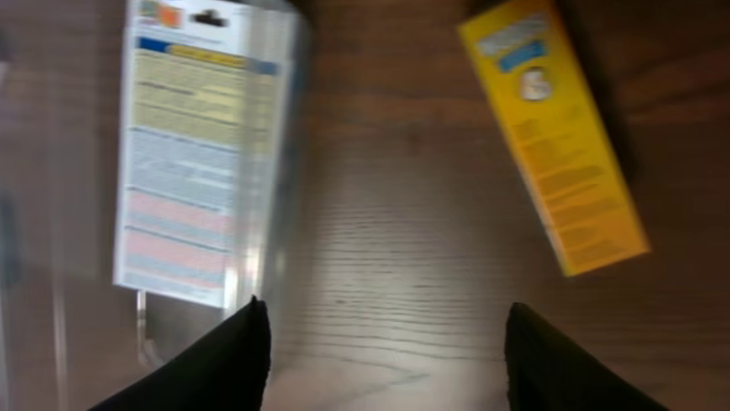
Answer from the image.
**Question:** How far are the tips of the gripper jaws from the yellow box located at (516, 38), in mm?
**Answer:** Estimated at 151mm.

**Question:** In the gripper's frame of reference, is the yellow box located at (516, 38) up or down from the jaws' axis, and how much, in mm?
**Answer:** It's 57mm up in the gripper's frame.

